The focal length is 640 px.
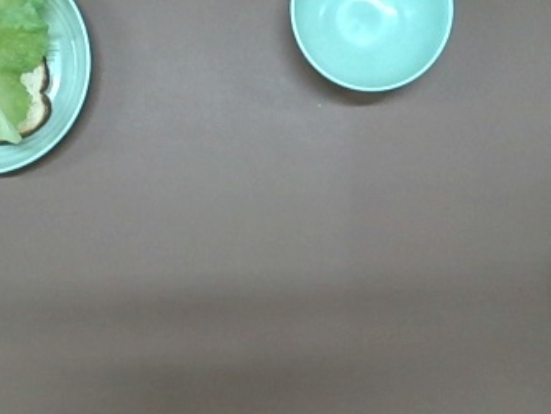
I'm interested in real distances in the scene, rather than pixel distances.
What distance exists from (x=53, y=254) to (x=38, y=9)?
0.219 metres

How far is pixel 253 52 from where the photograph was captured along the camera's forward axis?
0.581 m

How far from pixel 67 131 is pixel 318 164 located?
0.228 metres

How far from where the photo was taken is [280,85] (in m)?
0.585

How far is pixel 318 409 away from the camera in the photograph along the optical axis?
60.1 centimetres

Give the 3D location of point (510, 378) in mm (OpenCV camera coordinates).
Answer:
(219, 160, 613)

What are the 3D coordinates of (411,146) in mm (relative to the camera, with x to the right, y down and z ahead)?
(123, -55, 596)

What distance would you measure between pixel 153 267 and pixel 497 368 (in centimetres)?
33.4

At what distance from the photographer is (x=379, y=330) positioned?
601 mm

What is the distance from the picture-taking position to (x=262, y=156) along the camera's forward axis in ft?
1.924

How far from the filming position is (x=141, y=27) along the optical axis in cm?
57.3

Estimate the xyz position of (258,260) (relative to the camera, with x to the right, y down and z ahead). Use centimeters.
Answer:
(-1.6, 4.9, 59.0)

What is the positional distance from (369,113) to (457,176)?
0.099 m

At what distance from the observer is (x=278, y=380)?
1.959 feet

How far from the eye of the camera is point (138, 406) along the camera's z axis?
590 mm

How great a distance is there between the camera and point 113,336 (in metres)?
0.585

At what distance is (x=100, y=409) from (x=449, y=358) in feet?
1.080

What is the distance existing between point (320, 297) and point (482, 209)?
169 millimetres
